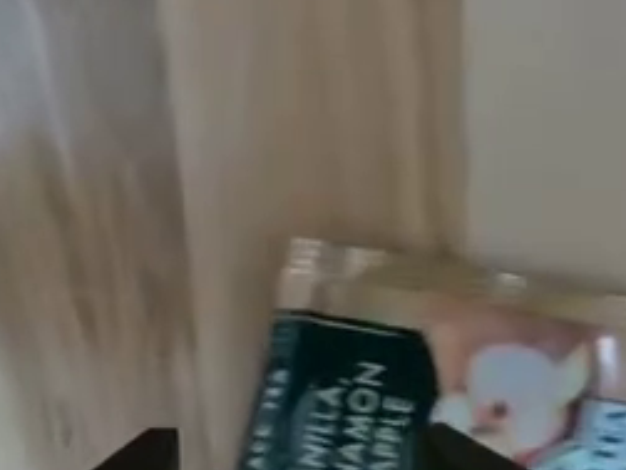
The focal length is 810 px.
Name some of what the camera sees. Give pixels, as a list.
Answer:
- tea sachet (460, 431)

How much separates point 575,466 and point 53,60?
0.109m

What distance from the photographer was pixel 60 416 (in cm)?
12.8

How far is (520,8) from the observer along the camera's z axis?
0.125 metres

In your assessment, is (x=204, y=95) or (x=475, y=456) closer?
(x=475, y=456)

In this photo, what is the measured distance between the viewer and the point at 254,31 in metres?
0.120

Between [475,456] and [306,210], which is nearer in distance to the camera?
[475,456]

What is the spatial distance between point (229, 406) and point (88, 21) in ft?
0.209

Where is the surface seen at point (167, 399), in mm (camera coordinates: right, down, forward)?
(-24, 27, 130)

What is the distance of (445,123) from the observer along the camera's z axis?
0.127 metres

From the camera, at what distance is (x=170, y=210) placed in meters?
0.123

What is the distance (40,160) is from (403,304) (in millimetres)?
61

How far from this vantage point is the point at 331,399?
0.434ft

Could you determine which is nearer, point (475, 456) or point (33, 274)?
point (475, 456)

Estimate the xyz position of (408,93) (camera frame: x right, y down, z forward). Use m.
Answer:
(0.014, -0.021, 0.125)

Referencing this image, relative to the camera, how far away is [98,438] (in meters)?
0.129

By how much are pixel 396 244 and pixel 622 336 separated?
4.2 cm

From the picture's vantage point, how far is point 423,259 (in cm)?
13.1
